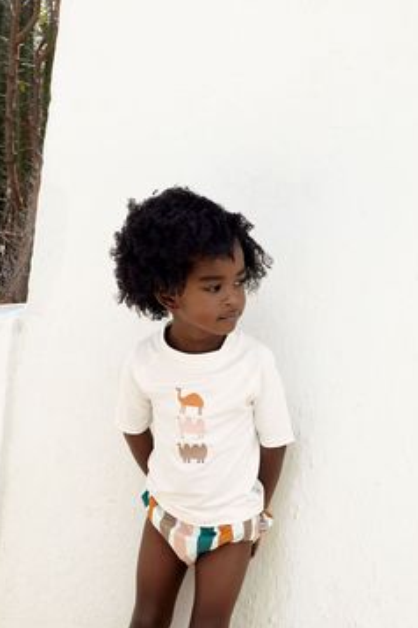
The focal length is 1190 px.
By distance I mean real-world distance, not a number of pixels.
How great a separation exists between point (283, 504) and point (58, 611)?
70cm

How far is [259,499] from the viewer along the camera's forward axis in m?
2.64

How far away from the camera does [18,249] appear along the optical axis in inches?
179

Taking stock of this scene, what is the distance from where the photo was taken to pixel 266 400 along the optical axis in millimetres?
2595

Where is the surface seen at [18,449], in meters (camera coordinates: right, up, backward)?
(-0.50, -0.35, -3.07)

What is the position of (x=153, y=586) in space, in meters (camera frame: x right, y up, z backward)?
(-0.13, -0.64, -2.77)

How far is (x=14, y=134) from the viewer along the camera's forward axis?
17.0ft

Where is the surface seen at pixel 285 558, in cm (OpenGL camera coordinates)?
(18, -57, -276)

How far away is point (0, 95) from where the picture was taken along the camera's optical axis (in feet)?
17.8

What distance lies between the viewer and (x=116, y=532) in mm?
2954

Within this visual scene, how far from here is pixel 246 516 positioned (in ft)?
8.59

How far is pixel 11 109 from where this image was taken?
16.9 feet

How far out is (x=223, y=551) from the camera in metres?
2.64
